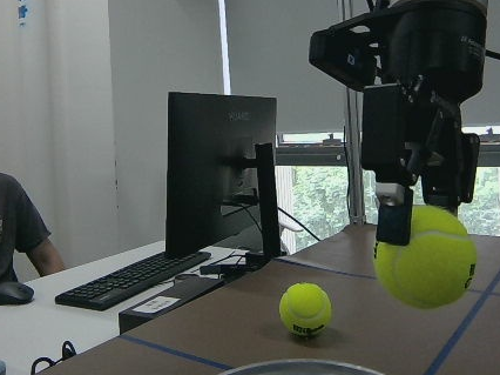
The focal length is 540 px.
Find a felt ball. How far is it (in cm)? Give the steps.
Location: (427, 273)
Opposite edges: (393, 294), (463, 226)
Span in the image = sqrt((463 - 393)^2 + (294 - 226)^2) = 98 px
Real span ≈ 6.4 cm
Depth = focal length * real span / span in the image = 540 * 6.4 / 98 = 35.3 cm
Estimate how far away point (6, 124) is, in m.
2.475
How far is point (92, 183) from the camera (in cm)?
234.9
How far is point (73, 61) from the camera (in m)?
2.404
